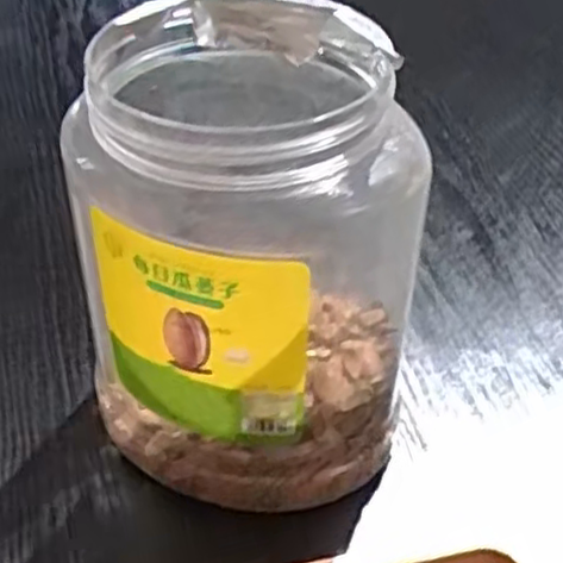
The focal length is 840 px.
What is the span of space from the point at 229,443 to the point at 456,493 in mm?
86

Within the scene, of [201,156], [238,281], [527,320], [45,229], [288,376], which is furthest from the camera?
[45,229]

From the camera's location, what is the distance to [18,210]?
1.494 ft

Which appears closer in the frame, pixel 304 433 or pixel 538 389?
pixel 304 433

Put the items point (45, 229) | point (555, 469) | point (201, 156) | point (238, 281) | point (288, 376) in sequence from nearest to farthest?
point (201, 156) < point (238, 281) < point (288, 376) < point (555, 469) < point (45, 229)

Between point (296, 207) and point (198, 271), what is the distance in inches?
1.41

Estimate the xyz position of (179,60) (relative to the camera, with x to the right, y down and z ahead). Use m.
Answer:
(-0.035, -0.075, 0.280)

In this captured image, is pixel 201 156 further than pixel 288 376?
No

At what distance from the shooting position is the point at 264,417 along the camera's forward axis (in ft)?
0.90

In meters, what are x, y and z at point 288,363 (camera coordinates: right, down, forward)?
(0.002, 0.025, 0.260)

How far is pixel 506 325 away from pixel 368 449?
4.39 inches

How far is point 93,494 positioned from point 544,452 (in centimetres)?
17.0

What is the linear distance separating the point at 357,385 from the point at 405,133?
8.5 centimetres

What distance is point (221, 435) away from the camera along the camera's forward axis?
0.28 m

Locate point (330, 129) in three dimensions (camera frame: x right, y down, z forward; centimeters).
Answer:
(1.2, -3.9, 21.4)

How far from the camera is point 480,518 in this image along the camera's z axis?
0.30m

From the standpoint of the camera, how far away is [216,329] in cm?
25.2

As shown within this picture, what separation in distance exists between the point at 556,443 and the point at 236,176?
0.18 meters

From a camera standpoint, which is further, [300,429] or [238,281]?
[300,429]

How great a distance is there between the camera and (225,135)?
20.6 centimetres

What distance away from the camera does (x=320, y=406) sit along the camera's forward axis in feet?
0.90

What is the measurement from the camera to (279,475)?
29.3 centimetres

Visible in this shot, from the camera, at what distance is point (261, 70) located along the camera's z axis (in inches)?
11.33
